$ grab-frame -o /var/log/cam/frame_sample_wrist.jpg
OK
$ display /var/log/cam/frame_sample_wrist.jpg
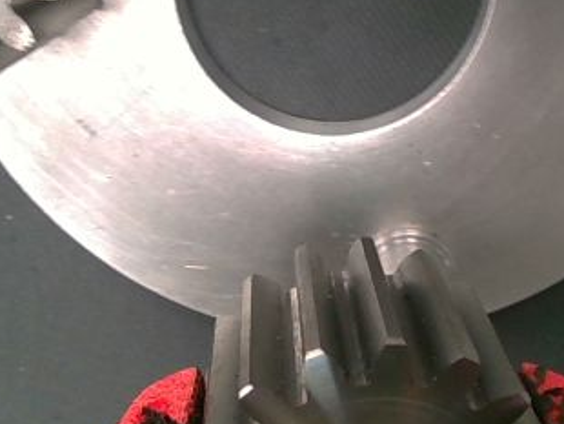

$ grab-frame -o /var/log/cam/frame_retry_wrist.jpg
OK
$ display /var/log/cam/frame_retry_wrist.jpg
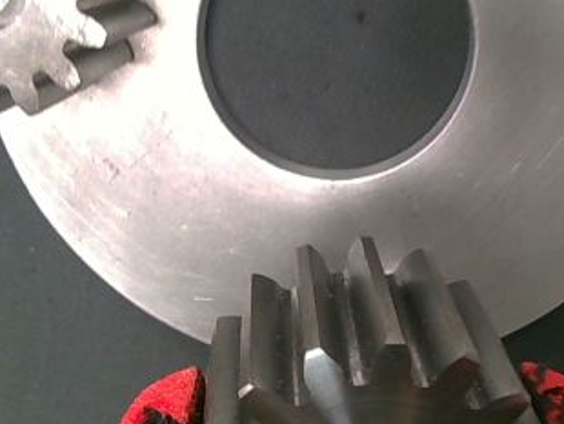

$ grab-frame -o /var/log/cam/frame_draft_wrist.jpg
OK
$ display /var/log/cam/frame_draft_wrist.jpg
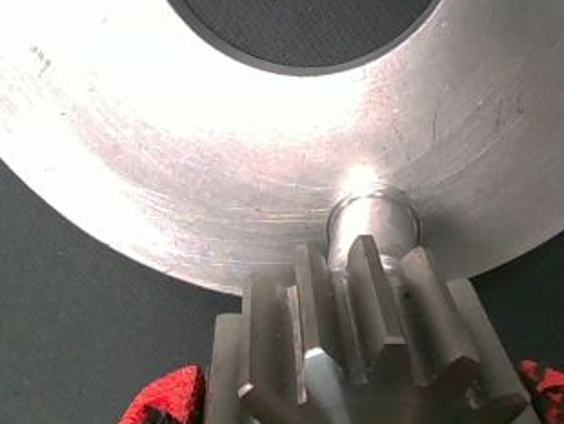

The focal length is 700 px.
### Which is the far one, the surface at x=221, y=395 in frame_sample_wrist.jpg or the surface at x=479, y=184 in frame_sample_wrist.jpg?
the surface at x=479, y=184 in frame_sample_wrist.jpg

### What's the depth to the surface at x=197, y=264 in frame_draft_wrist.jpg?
roughly 137 mm

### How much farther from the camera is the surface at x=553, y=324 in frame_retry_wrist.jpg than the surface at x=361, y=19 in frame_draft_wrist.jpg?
33 mm

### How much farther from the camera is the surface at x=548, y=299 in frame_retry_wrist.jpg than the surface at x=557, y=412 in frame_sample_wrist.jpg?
68 mm

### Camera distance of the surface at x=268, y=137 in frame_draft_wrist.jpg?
roughly 126 mm

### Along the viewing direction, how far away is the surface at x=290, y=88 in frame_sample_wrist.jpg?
roughly 130 mm

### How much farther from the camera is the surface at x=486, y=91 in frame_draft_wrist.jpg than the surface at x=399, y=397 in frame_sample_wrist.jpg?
40 mm

